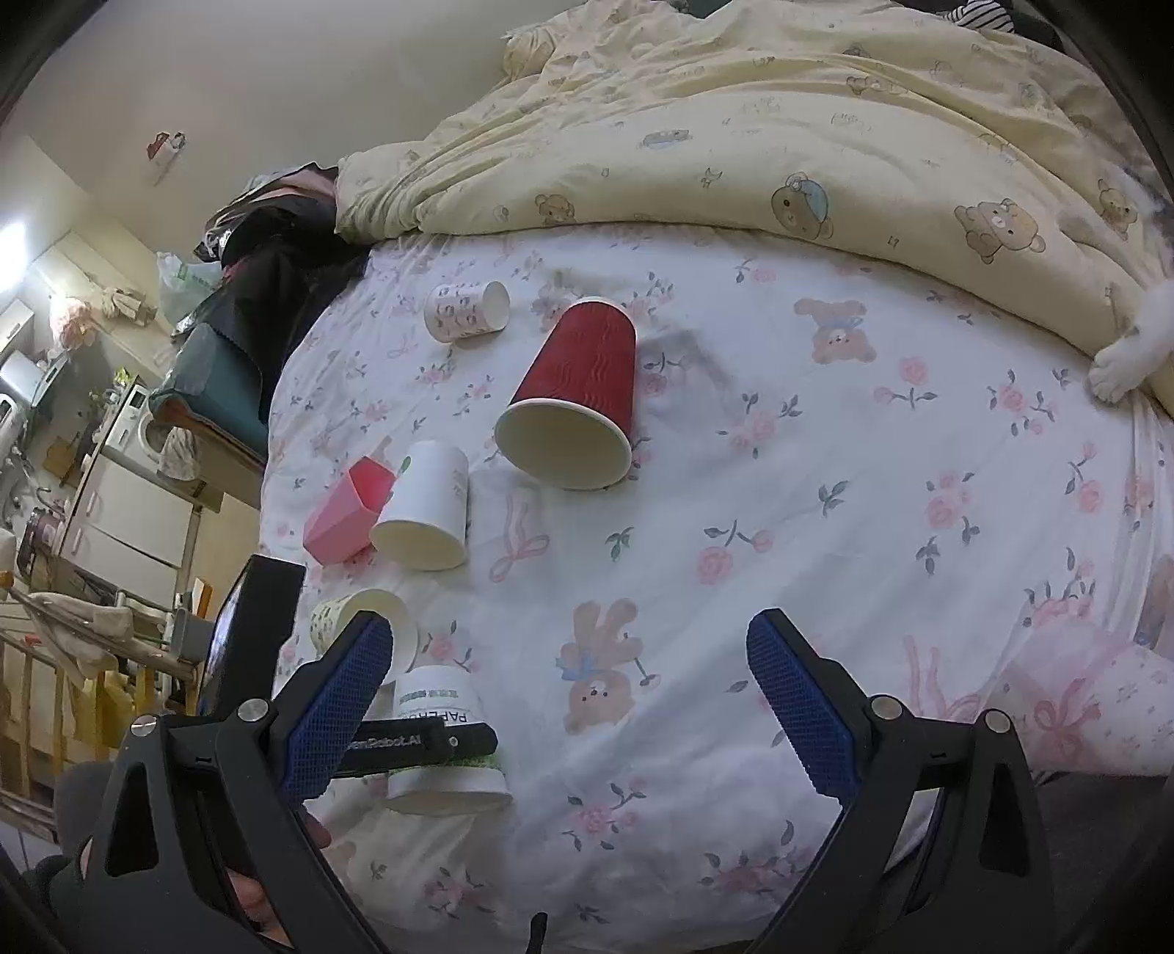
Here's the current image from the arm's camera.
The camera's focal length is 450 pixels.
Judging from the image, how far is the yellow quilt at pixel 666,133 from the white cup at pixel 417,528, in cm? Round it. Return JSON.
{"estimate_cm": 43}

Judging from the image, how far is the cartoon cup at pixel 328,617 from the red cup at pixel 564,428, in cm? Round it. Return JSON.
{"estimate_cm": 21}

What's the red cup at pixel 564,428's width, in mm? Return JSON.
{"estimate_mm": 74}

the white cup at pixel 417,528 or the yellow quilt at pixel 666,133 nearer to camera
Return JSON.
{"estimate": "white cup"}

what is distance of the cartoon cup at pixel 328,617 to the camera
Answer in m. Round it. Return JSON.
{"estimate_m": 0.28}

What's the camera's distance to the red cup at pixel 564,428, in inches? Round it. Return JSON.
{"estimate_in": 10}

